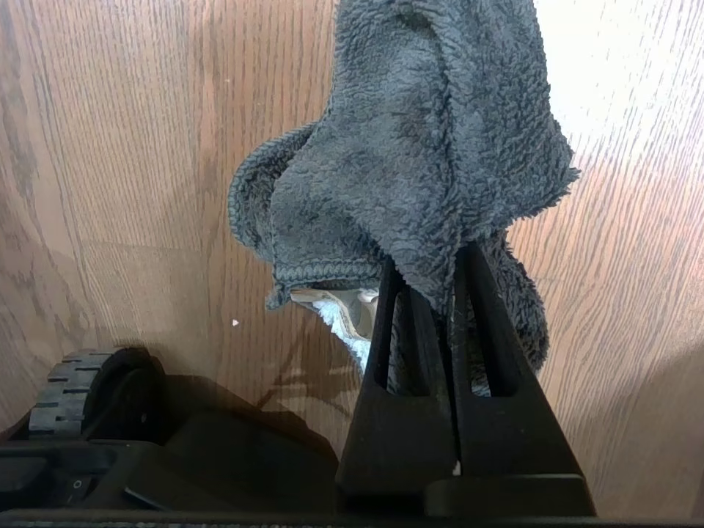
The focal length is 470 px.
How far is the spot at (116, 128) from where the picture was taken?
around 46.6 centimetres
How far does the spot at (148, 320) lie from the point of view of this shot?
around 55.1 centimetres
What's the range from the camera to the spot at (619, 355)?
around 49.0 centimetres
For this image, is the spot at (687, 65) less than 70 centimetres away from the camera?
yes
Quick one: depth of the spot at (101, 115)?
around 46.3 centimetres
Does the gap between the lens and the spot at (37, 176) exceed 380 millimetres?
yes
